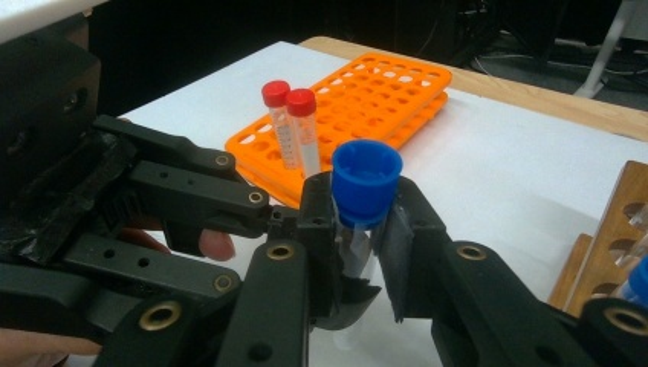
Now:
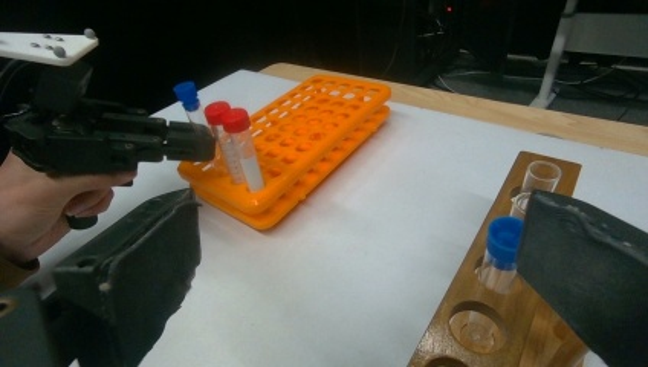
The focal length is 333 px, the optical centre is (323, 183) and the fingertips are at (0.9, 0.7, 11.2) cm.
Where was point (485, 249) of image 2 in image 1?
[616, 280]
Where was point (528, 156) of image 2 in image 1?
[639, 168]
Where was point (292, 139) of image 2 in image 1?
[347, 123]
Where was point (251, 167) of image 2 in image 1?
[309, 154]
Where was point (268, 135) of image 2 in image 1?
[319, 117]
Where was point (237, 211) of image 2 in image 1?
[287, 197]
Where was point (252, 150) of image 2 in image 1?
[314, 136]
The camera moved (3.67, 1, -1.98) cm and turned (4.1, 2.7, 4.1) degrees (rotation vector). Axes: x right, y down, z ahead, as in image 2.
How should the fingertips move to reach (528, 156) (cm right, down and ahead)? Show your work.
Match in image 1: (639, 168)
Lens distortion: small
With the camera's turn undone = (639, 168) rotated by (-4.1, -2.7, -4.1) degrees = (609, 171)
Disparity in x = 609 − 528 = 81 px
Pixels from centre = 609 − 323 = 286 px
Depth = (focal length × move right − pixels from centre × move ahead) / disparity = (333 × 3.67 − 286 × (-1.98)) / 81 = (1222.11 − (-566.28)) / 81 = 1788.39 / 81 = 22.1 cm
Right of the camera = (x − centre x) × depth / focal length = (528 − 323) × 22.1 / 333 = 13.6 cm
Down from the camera = (y − centre y) × depth / focal length = (156 − 183) × 22.1 / 333 = -1.8 cm
From the fingertips = (right, down, depth) − fingertips = (13.6, -1.8, 22.1) − (0.9, 0.7, 11.2) = (12.7, -2.5, 10.9) cm
Between the fingers? no
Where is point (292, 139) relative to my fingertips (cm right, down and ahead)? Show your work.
Match in image 1: (347, 123)
Lens distortion: small
With the camera's turn undone = (347, 123) rotated by (-4.1, -2.7, -4.1) degrees = (328, 146)
Disparity in x = 328 − 292 = 36 px
Pixels from centre = 328 − 323 = 5 px
Depth = (focal length × move right − pixels from centre × move ahead) / disparity = (333 × 3.67 − 5 × (-1.98)) / 36 = (1222.11 − (-9.9)) / 36 = 1232.01 / 36 = 34.2 cm
Right of the camera = (x − centre x) × depth / focal length = (292 − 323) × 34.2 / 333 = -3.2 cm
Down from the camera = (y − centre y) × depth / focal length = (139 − 183) × 34.2 / 333 = -4.5 cm
From the fingertips = (right, down, depth) − fingertips = (-3.2, -4.5, 34.2) − (0.9, 0.7, 11.2) = (-4.1, -5.2, 23.0) cm
Between the fingers? no
